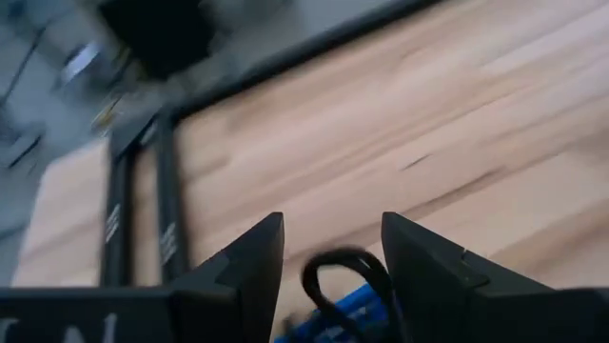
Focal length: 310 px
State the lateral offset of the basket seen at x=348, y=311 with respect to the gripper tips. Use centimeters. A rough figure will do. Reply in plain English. To line the gripper up with the basket seen at x=348, y=311, it needs to move 1 cm right.
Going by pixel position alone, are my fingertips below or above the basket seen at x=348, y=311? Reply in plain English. The fingertips appear above the basket seen at x=348, y=311 in the photo.
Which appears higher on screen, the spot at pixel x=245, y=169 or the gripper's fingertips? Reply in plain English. The spot at pixel x=245, y=169 is higher in the image.
